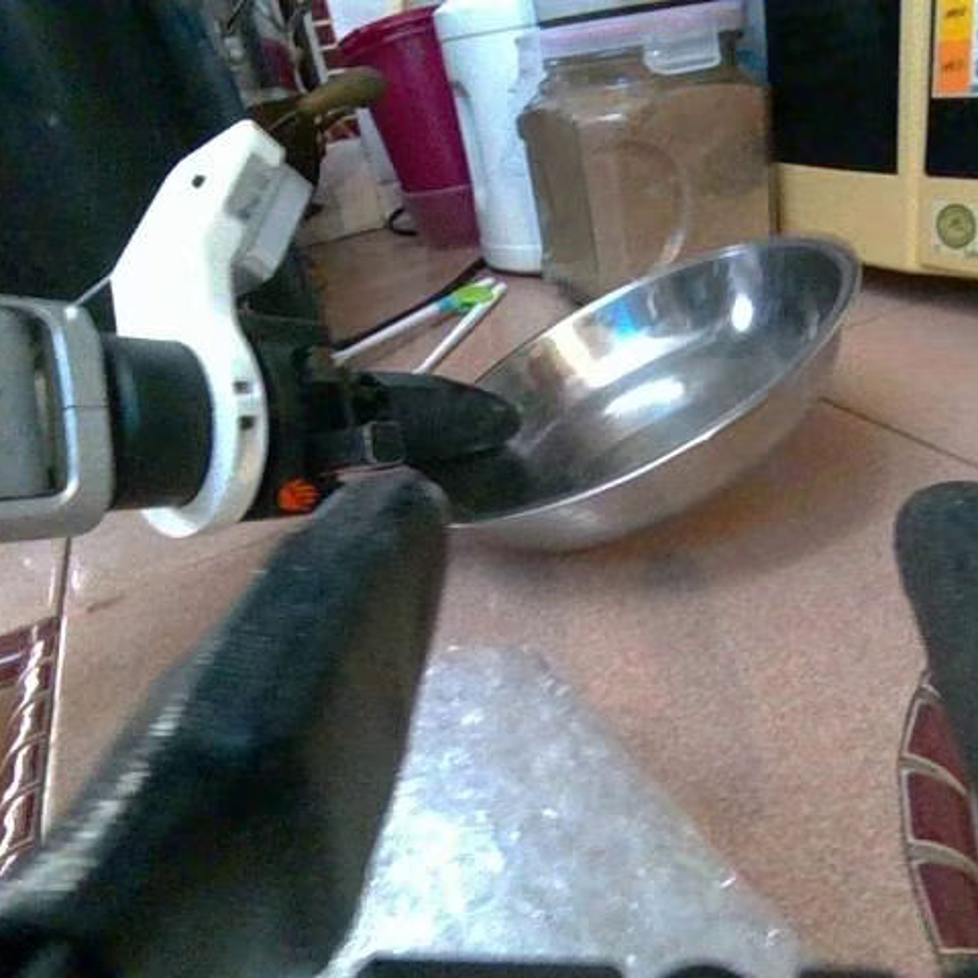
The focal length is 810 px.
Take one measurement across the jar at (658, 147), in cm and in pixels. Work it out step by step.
Physical span ≈ 13.1 cm
Endpoints: (530, 170), (767, 129)
Span in pixels = √((767 - 530)² + (170 - 129)²) = 241 px
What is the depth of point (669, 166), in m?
0.399
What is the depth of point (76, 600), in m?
0.289
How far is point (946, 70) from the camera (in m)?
0.330
